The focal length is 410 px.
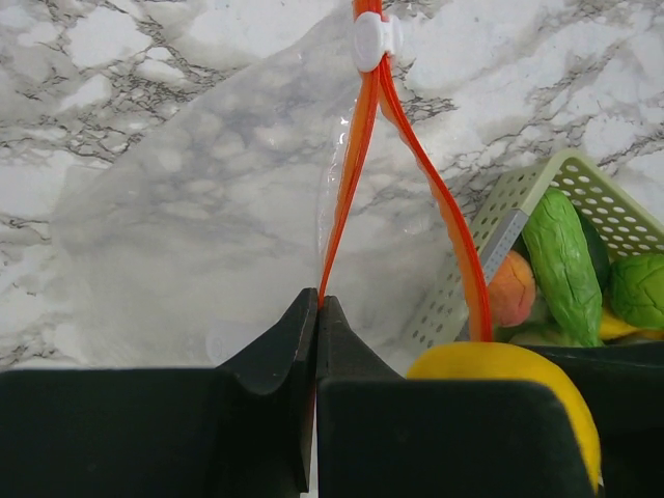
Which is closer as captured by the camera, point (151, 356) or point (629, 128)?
point (151, 356)

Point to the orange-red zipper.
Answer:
(353, 176)

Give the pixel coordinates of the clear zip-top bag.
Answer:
(197, 208)

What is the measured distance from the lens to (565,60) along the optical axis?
15.46 inches

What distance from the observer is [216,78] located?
322mm

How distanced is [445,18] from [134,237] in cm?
32.8

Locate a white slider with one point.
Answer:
(374,36)

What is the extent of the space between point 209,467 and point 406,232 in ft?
1.130

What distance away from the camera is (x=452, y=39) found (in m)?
0.364

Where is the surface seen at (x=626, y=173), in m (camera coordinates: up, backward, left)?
(0.084, -0.421, -0.305)

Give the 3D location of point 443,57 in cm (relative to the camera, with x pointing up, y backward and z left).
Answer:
(17.7, -36.4, -9.8)

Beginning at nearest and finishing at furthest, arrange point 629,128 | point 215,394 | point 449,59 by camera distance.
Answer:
point 215,394, point 449,59, point 629,128

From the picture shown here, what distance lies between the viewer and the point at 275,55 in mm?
331

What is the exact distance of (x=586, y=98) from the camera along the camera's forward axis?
0.402m

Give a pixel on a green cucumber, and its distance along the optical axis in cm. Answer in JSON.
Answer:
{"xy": [560, 259], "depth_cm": 31.6}

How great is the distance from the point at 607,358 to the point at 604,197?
0.222 meters

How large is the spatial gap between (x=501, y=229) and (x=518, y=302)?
0.217 feet

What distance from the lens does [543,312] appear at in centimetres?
39.6

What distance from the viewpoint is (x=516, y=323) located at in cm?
33.4

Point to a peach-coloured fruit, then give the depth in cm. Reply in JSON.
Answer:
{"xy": [510, 293], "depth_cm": 32.6}

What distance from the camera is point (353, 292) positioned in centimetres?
36.4

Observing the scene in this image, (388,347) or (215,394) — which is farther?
(388,347)
